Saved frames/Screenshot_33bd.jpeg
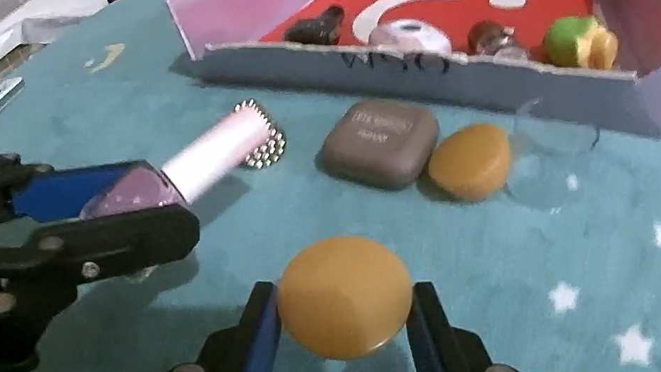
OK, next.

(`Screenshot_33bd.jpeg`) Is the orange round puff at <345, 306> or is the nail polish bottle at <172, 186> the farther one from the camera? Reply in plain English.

The nail polish bottle is further away.

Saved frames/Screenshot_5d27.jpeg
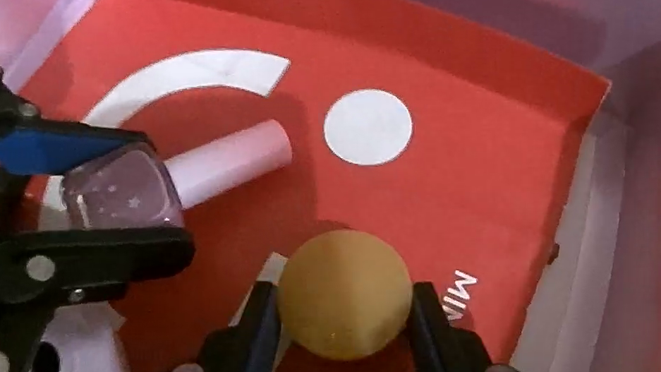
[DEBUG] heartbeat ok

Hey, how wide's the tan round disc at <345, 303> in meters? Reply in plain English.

0.037 meters or so.

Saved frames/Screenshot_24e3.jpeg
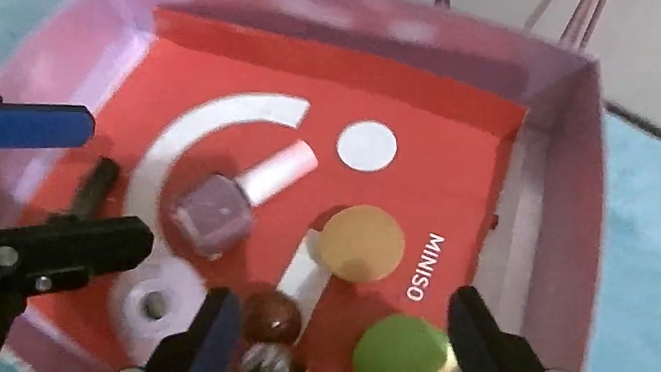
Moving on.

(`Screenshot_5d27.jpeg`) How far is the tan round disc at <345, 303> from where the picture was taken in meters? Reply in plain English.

0.113 meters or so.

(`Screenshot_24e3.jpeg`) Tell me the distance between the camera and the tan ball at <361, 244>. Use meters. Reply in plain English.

Estimated at 0.193 meters.

